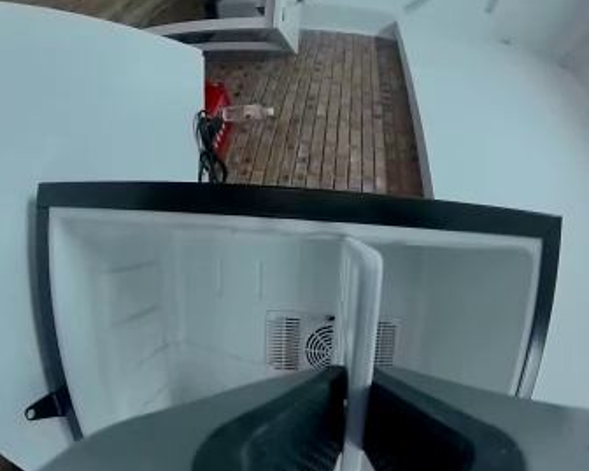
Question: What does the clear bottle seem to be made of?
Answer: Clear plastic

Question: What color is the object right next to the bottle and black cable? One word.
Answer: Red

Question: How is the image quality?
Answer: The image is somewhat soft and low in resolution, with a cool bluish tint.

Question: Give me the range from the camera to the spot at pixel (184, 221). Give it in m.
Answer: 0.182 metres

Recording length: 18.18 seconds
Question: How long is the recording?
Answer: 18.18 seconds

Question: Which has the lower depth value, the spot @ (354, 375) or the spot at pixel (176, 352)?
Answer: the spot @ (354, 375)

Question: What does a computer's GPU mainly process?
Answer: Graphics and images

